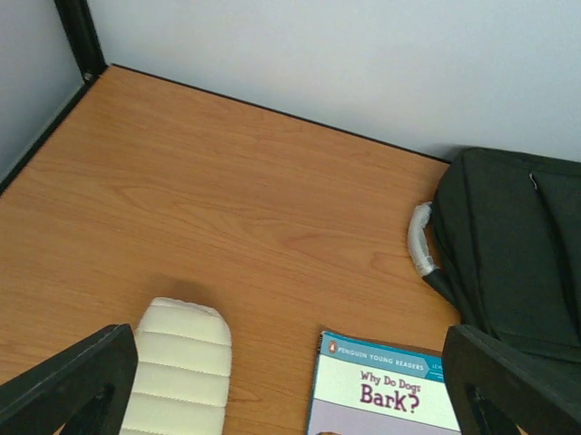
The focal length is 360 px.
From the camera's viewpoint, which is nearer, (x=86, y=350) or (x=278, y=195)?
(x=86, y=350)

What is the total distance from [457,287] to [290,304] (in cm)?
18.7

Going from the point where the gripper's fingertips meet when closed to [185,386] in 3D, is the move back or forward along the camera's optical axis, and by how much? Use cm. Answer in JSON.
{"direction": "forward", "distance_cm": 18.1}

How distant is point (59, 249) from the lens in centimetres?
35.9

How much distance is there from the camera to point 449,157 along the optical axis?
559 millimetres

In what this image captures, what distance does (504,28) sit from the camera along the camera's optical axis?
1.272 feet

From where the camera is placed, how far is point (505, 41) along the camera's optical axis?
399mm

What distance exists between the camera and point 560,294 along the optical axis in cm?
39.1

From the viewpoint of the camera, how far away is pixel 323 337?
1.161 feet

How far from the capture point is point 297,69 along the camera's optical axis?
0.49 metres

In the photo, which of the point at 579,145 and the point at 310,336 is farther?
the point at 579,145

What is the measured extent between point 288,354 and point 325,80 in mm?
361

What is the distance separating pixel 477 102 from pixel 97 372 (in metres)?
0.53

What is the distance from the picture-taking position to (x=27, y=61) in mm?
421

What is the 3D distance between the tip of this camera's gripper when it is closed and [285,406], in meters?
0.27

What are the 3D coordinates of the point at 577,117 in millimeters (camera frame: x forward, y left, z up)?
(459, -380, 134)

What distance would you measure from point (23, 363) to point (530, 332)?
479 mm

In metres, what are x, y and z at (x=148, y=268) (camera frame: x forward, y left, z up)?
(0.367, 0.144, -0.051)

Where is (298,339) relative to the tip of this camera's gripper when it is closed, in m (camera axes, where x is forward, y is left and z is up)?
(0.262, -0.011, -0.087)

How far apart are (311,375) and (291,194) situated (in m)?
0.22

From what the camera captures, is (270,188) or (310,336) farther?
(270,188)

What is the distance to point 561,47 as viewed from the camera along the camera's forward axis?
1.290 ft

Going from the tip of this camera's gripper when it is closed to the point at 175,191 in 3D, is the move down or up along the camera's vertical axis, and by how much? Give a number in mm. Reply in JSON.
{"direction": "up", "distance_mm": 68}

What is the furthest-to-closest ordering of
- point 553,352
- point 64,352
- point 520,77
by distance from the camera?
point 520,77, point 553,352, point 64,352

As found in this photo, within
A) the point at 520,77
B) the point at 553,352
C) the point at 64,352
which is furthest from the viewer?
the point at 520,77

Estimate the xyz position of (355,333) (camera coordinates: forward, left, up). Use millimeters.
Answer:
(372, -72, -120)

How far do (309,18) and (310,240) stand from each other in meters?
0.27
